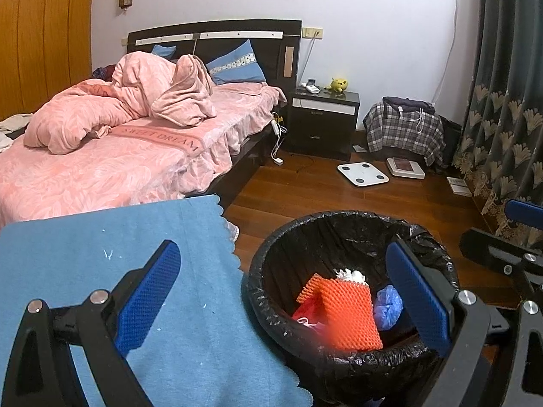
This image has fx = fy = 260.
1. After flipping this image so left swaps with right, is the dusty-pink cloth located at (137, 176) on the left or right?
right
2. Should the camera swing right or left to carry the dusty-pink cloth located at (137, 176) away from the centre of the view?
right
